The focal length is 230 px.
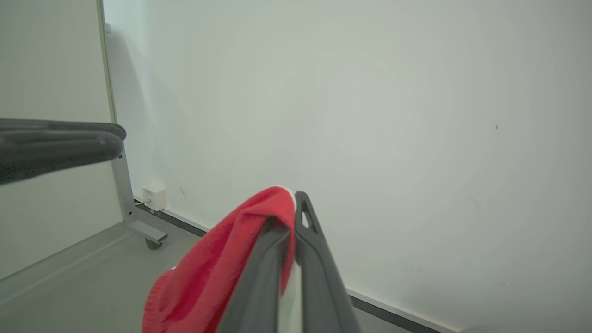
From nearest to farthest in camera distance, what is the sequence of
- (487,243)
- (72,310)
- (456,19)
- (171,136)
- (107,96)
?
(456,19)
(487,243)
(72,310)
(107,96)
(171,136)

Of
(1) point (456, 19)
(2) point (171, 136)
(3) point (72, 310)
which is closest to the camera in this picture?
(1) point (456, 19)

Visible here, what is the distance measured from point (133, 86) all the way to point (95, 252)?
24.37 inches

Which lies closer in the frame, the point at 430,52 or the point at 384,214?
the point at 430,52

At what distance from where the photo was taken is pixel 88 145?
0.383 ft

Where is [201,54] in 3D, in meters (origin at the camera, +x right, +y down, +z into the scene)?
(-0.275, -0.378, 0.656)

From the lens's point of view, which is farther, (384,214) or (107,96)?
(107,96)

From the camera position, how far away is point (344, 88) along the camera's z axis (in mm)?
526

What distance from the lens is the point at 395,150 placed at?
1.714 ft

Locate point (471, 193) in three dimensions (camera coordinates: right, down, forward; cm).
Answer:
(38.7, 2.2, 48.3)

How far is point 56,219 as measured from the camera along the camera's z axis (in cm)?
63.3

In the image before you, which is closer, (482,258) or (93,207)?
(482,258)

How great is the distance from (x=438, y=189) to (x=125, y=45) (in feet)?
3.580

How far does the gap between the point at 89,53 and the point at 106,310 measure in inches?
28.69

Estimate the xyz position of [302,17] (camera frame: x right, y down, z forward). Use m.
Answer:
(0.017, -0.383, 0.512)

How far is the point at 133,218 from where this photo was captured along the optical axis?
2.758ft

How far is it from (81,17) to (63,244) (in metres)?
0.663

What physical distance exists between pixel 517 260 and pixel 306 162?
54.6cm

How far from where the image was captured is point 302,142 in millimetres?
613

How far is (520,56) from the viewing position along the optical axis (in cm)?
38.1

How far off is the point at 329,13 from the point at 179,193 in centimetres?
79.6

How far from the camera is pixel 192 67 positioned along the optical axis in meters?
0.685

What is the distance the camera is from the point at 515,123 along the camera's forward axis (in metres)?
0.415
